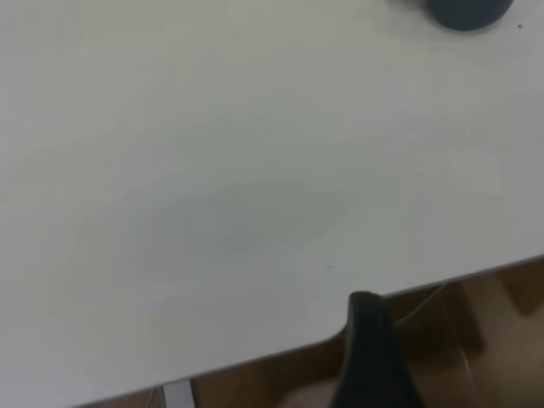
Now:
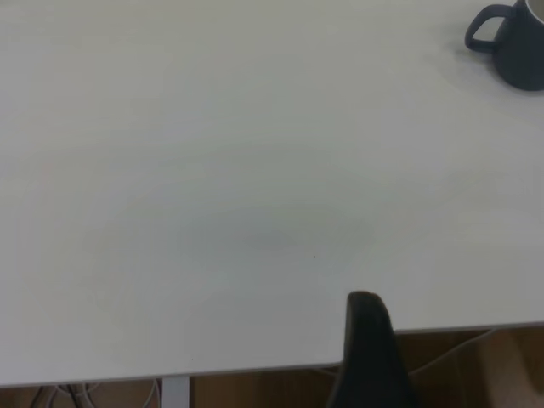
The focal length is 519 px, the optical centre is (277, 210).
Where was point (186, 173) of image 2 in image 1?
[138, 179]
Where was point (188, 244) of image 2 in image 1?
[155, 252]
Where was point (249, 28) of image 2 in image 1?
[173, 14]
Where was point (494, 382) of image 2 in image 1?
[481, 315]
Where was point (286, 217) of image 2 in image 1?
[250, 204]
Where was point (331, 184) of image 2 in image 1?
[289, 162]
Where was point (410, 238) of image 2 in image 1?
[377, 202]
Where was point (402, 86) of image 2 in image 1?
[341, 47]
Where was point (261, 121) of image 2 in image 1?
[205, 110]
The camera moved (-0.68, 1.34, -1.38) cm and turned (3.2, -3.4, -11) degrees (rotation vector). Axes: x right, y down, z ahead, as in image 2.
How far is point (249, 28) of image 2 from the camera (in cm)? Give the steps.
Match in image 1: (173, 14)
Lens distortion: small
Without the rotation = (173, 14) rotated by (-3.2, 3.4, 11) degrees = (242, 35)
Disparity in x = 242 - 249 = -7 px, too small to triangulate
Depth: about 59.8 cm
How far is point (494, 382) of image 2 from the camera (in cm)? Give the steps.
Match in image 1: (481, 315)
Lens distortion: small
Without the rotation = (481, 315) rotated by (-3.2, 3.4, 11) degrees = (493, 390)
Disparity in y = 390 - 382 = 8 px, too small to triangulate
Depth: about 124.4 cm
